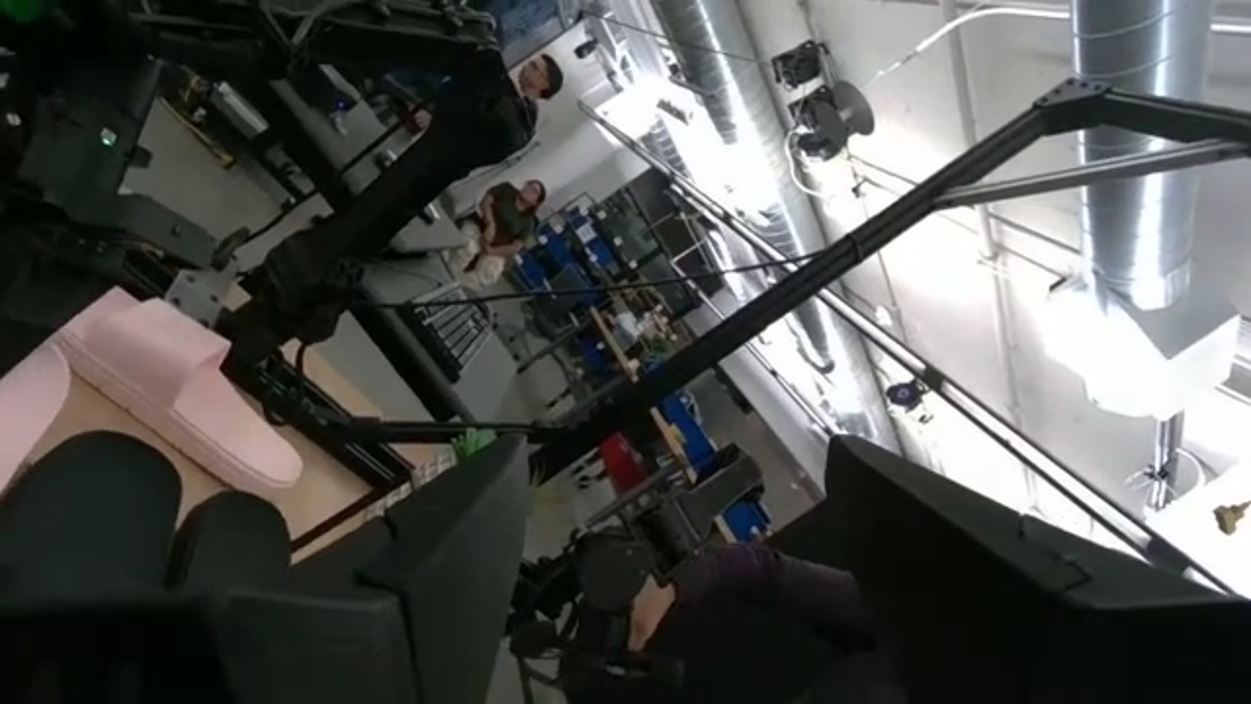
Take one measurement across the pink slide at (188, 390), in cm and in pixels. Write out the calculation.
Real size ≈ 9.3 cm
Edge pixels: (158, 432), (225, 340)
Apparent size = √((225 - 158)² + (432 - 340)²) = 114 px
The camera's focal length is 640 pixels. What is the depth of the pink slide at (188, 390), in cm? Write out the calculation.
Depth = focal length × real size / apparent size = 640 × 9.3 / 114 = 52.2 cm
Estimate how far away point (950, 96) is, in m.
3.064
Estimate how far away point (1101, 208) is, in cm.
210.5
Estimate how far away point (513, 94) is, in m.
0.545
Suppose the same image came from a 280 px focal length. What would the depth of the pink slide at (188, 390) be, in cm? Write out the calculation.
Depth = focal length × real size / apparent size = 280 × 9.3 / 114 = 22.8 cm
